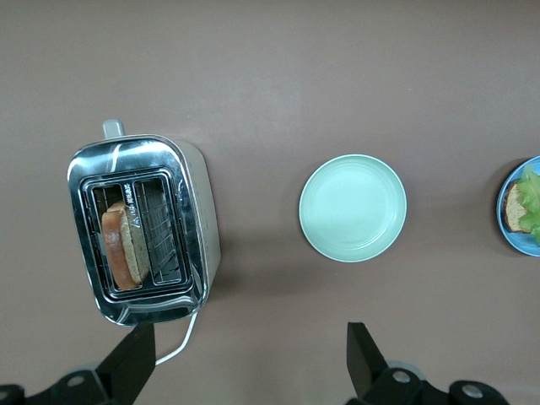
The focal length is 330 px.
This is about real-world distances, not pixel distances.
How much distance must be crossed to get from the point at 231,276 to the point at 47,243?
0.34 metres

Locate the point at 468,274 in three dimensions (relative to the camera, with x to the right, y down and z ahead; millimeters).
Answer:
(392, 137, 648)

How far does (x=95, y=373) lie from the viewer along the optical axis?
0.365 ft

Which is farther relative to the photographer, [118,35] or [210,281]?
[118,35]

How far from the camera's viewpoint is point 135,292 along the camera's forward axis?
0.42 m

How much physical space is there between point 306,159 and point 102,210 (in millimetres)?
345

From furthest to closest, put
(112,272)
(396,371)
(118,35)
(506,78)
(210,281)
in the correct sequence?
(506,78) → (118,35) → (210,281) → (112,272) → (396,371)

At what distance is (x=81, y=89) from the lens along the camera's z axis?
55.8 cm

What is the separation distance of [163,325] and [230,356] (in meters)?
0.15

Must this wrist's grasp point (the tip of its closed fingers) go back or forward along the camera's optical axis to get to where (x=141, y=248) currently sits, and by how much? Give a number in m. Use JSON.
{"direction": "forward", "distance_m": 0.246}

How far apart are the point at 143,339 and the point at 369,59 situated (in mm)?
588

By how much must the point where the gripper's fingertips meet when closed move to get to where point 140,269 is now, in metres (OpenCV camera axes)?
(-0.154, 0.016, 0.240)

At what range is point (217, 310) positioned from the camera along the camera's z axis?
630 millimetres

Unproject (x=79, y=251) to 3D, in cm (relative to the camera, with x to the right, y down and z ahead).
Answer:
(-35.6, 8.4, 59.8)

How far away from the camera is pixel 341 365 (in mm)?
662

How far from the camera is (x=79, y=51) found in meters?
0.55

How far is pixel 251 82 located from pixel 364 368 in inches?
21.10

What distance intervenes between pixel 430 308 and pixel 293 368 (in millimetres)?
302

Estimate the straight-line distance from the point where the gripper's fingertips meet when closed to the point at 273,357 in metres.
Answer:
0.54

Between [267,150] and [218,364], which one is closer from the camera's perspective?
[267,150]

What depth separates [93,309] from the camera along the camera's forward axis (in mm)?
615

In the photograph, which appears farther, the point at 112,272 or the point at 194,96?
the point at 194,96

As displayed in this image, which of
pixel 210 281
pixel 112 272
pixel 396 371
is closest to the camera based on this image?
pixel 396 371

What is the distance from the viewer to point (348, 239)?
618 millimetres

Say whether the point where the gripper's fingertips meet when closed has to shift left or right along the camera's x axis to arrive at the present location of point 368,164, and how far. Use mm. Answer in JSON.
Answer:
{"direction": "right", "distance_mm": 184}

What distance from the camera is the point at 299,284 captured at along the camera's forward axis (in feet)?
2.07

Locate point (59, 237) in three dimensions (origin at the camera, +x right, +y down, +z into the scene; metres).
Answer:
(-0.389, 0.057, 0.592)
